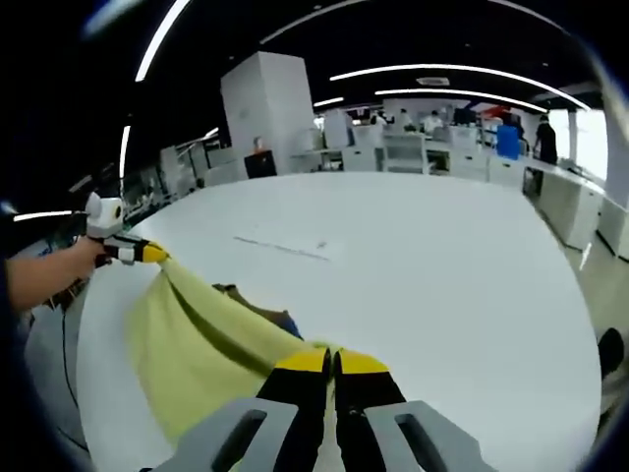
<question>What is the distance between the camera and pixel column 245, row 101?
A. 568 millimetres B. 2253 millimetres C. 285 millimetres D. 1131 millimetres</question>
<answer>B</answer>
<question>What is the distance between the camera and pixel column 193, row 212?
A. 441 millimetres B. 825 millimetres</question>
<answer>B</answer>
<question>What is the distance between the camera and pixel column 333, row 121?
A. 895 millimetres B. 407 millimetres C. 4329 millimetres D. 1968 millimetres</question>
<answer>D</answer>
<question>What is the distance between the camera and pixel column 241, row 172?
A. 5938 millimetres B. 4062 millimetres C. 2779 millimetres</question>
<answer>C</answer>
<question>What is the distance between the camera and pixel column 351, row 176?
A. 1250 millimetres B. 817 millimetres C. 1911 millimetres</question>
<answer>B</answer>
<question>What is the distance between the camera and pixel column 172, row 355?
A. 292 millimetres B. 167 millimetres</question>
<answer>B</answer>
